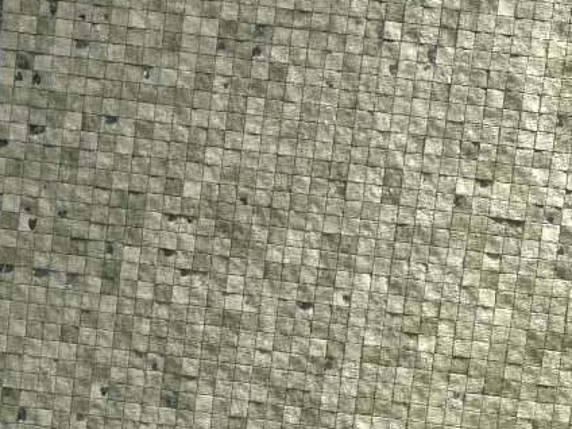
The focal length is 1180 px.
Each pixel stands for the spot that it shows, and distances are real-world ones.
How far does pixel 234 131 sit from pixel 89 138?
0.54 ft

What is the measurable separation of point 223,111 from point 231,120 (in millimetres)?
14

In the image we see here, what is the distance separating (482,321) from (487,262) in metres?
0.07

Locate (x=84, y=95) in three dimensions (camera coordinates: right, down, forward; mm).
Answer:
(-228, -136, 1342)

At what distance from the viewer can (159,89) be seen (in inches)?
52.5

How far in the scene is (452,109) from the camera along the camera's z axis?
131 centimetres

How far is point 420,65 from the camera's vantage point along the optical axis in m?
1.31

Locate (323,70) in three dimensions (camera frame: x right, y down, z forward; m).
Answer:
(0.04, -0.16, 1.32)

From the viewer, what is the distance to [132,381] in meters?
1.37

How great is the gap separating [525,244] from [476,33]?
0.24 meters

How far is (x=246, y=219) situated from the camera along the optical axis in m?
1.34

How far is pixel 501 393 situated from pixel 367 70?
40cm

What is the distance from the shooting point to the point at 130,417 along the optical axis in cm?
138

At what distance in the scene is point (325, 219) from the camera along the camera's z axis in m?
1.34

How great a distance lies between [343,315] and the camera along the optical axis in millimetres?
1349

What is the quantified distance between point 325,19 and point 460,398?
1.51 feet

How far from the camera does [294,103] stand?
4.35ft

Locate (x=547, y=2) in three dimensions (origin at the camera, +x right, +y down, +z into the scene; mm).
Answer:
(291, -236, 1296)
